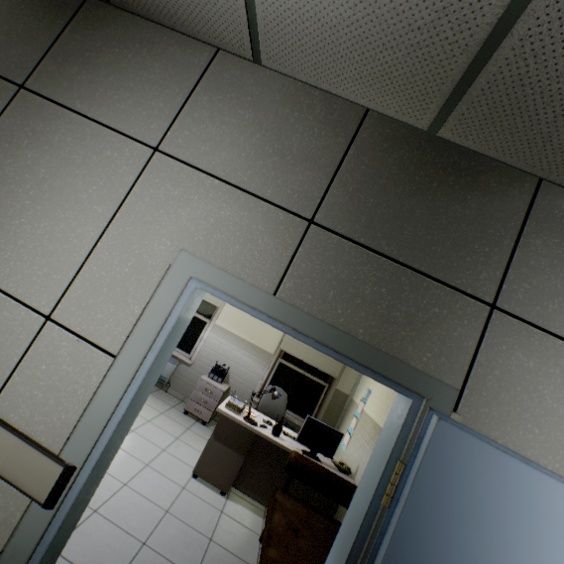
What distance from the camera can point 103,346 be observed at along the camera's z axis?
1.49m

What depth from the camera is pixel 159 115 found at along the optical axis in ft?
5.55

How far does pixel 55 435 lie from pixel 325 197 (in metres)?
1.67

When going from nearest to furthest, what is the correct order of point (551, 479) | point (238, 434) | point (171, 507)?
point (551, 479) < point (171, 507) < point (238, 434)

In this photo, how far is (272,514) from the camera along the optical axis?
3021 millimetres

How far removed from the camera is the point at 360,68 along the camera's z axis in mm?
1438

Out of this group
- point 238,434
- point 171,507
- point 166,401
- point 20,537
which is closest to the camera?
point 20,537

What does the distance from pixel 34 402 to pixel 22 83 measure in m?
1.75

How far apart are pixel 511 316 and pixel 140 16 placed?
257 cm

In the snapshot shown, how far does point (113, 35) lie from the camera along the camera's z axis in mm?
1792

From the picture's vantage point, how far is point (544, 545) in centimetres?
118

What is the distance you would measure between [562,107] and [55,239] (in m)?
2.29

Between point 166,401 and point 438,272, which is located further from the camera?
point 166,401

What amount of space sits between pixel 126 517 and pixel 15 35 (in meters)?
3.71

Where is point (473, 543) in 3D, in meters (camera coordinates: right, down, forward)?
(0.70, 0.95, 1.20)

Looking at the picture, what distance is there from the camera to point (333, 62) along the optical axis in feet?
4.84

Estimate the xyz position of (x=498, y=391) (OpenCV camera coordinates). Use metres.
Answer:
(0.94, 0.47, 1.41)

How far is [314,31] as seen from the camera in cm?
137

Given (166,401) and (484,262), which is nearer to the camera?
(484,262)

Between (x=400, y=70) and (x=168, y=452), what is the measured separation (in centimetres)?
470

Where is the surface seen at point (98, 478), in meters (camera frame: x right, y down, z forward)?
(-0.87, 0.92, 1.51)

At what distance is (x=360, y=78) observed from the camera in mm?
1489
